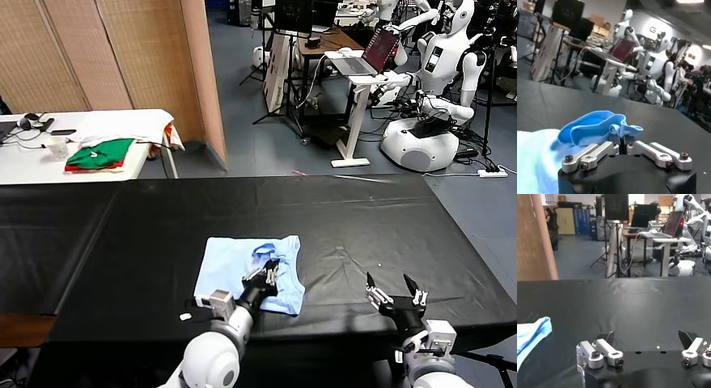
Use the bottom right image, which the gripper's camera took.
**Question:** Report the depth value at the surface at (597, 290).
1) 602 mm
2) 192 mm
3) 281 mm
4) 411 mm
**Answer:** 1

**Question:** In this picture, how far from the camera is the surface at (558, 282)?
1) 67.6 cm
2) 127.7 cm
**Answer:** 1

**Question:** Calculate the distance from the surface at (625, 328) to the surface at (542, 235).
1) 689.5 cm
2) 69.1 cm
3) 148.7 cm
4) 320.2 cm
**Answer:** 3

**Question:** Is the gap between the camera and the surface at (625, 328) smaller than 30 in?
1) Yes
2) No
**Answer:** 1

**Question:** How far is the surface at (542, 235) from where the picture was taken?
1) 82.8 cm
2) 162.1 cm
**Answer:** 2

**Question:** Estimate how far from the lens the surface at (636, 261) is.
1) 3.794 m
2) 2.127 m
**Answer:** 1

